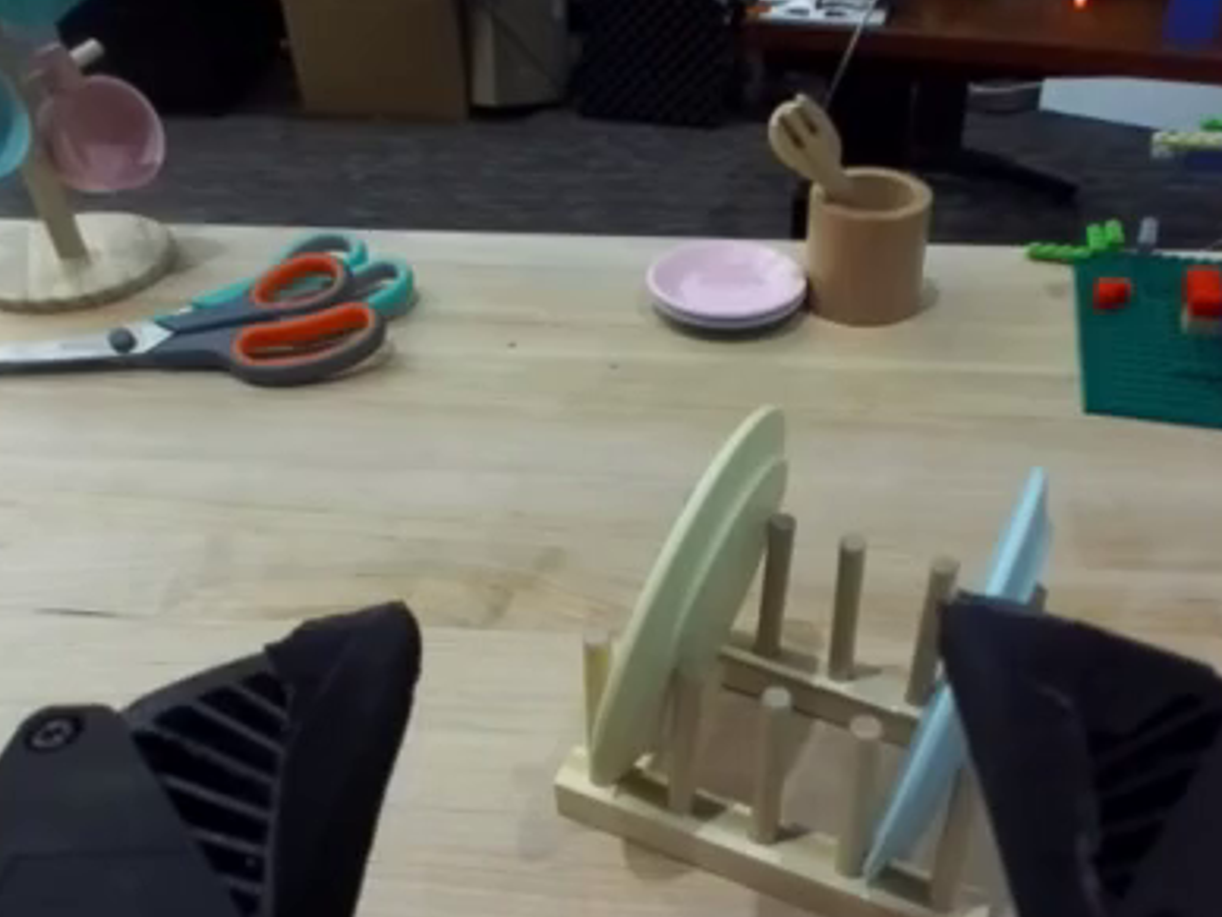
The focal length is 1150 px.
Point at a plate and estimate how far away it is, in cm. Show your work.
Pixel: (716, 282)
Endpoints: (647, 280), (804, 280)
Apparent size = 804 - 647 = 157 px
Actual size ≈ 7.8 cm
Distance = focal length · actual size / apparent size = 1150 · 7.8 / 157 = 57.1 cm
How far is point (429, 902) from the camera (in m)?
0.324
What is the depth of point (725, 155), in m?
2.955
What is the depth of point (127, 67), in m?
3.106
